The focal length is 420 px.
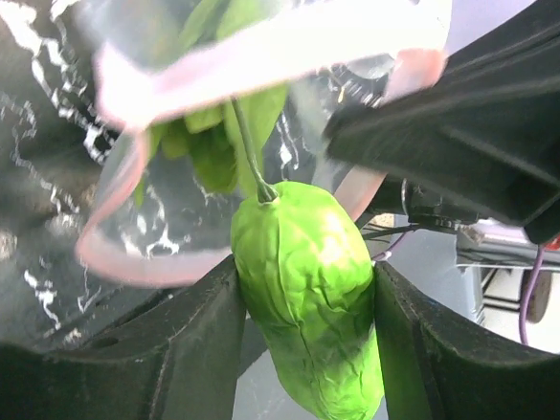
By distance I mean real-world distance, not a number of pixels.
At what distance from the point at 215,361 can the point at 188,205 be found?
26.6cm

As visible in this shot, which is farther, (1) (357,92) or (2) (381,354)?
(1) (357,92)

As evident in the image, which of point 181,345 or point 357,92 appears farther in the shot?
point 357,92

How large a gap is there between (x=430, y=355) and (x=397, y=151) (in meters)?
0.078

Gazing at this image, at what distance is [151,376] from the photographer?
0.200ft

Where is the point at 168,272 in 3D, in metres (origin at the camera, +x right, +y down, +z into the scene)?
(-0.089, 0.050, 0.339)

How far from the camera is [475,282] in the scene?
34.48 inches

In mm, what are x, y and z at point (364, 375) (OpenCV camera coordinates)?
(28, 55, 134)

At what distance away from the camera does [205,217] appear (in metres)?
0.365

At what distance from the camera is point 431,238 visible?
690 millimetres

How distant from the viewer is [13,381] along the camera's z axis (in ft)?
0.128

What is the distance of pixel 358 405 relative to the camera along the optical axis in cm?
13.8

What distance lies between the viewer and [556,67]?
0.351ft

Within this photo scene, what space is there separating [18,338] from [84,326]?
0.132 feet

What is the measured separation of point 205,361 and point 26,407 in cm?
5.0

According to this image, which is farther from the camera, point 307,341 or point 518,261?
point 518,261

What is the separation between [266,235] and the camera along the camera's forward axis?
11.4 centimetres

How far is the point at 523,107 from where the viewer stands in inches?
4.72

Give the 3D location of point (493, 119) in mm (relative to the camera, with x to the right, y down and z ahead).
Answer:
(66, -28, 123)

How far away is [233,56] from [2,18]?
239mm

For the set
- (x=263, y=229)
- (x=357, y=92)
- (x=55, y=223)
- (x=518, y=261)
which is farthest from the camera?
(x=518, y=261)

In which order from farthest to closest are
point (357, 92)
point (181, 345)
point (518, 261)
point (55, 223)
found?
point (518, 261) > point (357, 92) > point (55, 223) > point (181, 345)

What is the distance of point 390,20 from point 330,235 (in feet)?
0.187
